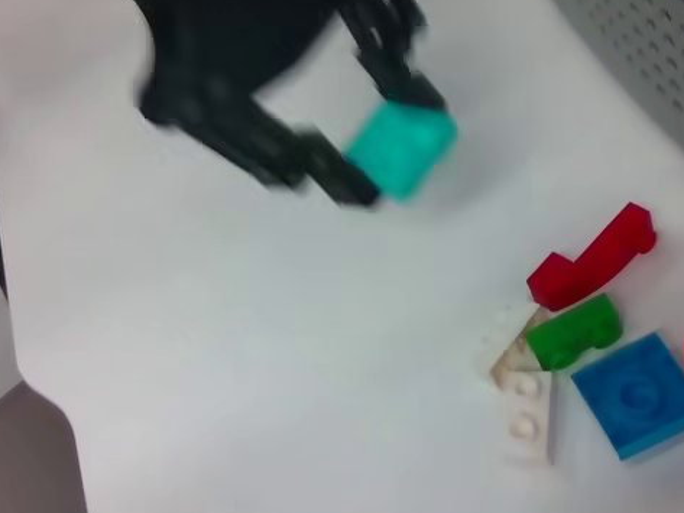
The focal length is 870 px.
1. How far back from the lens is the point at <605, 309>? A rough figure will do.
0.31 metres
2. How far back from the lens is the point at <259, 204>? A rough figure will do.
0.43 metres
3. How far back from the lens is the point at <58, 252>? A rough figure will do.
0.48 metres
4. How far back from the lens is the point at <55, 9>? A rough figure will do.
0.63 metres
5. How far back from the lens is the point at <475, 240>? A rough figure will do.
0.36 metres
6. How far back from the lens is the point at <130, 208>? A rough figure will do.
0.47 metres
